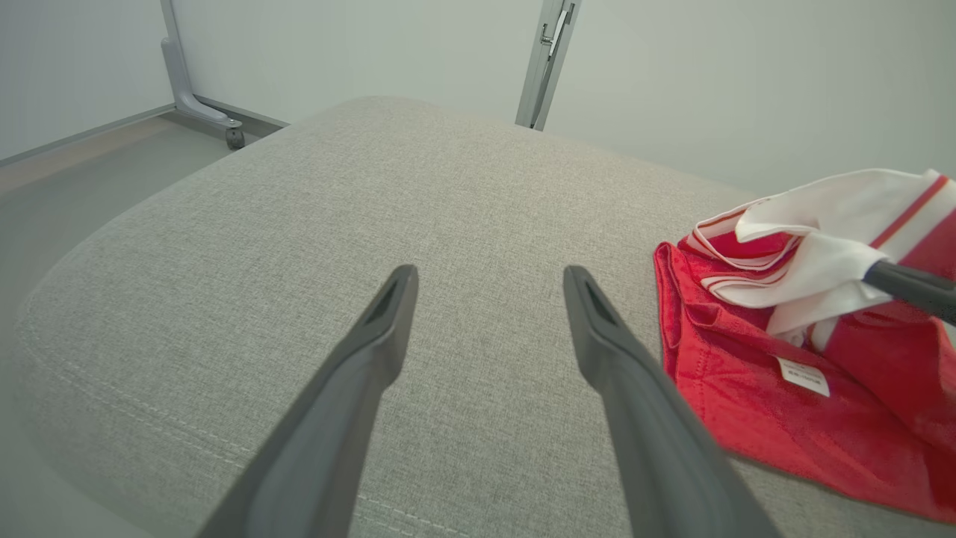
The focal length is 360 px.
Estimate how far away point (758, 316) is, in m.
0.213
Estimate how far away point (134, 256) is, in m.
0.227
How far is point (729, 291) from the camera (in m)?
0.218
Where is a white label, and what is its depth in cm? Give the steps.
Location: (804, 376)
Edge pixels: (780, 366), (828, 384)
Span in the image = sqrt((828 - 780)**2 + (384 - 366)**2) = 51 px
Physical span ~ 2.9 cm
Distance from the camera = focal length * physical span / span in the image = 360 * 2.9 / 51 = 20.5 cm
